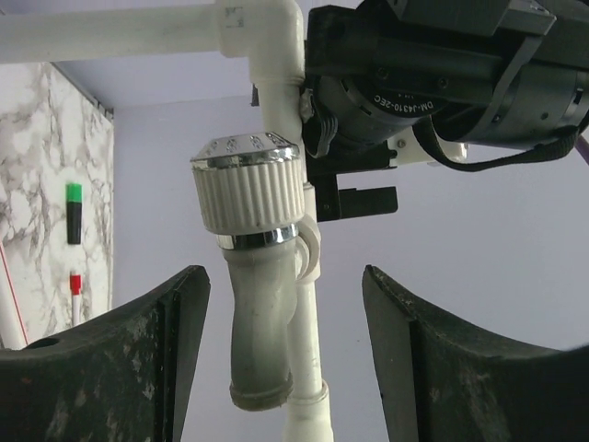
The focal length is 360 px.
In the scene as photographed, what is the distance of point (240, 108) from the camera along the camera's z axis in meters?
0.839

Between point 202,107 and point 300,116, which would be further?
point 202,107

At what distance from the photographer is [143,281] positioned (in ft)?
2.471

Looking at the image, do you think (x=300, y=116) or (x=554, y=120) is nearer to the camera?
(x=554, y=120)

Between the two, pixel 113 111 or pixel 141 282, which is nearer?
pixel 141 282

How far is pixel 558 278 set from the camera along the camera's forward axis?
2.387ft

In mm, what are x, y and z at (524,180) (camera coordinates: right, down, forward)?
(490, -92, 772)

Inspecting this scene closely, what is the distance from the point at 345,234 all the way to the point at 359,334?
203 mm

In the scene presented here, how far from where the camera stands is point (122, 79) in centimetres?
73.8

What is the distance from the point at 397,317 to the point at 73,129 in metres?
0.729

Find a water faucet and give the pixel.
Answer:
(253, 276)

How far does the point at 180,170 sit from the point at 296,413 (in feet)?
2.181

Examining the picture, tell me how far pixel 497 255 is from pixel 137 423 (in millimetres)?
796

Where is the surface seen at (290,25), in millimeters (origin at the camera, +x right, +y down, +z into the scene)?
(-4, -114, 207)

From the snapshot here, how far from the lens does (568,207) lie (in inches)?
29.84

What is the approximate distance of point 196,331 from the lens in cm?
12.9

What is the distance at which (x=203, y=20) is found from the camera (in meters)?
0.206

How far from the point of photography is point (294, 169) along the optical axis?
0.122m
